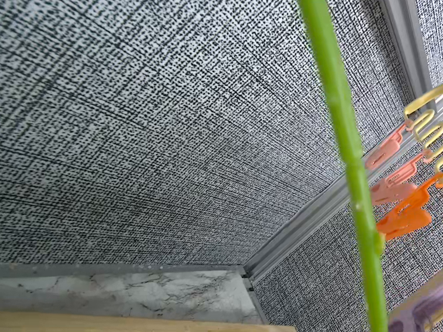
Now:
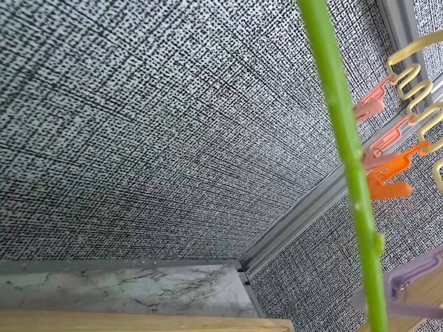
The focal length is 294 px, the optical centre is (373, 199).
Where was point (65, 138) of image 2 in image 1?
[79, 145]
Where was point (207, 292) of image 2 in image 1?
[212, 297]
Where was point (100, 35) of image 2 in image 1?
[117, 46]
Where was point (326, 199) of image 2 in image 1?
[331, 206]
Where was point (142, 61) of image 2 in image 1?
[156, 71]
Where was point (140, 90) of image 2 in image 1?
[153, 99]
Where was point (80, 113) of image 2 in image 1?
[95, 121]
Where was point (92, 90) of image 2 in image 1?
[107, 99]
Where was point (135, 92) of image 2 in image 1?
[148, 101]
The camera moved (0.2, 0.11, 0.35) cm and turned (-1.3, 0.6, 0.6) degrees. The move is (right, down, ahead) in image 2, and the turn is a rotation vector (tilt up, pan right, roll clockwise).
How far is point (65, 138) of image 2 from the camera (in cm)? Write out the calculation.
In image 1: (79, 145)
Lens distortion: small
With the camera's turn undone = (79, 145) rotated by (1.3, -0.6, -0.6) degrees = (71, 141)
Parallax in x = 71 - 65 = 6 px, too small to triangulate
Estimated depth ≈ 25.7 cm
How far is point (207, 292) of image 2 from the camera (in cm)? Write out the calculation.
In image 1: (212, 297)
Lens distortion: small, but non-square pixels can throw off triangulation
Estimated depth ≈ 44.8 cm
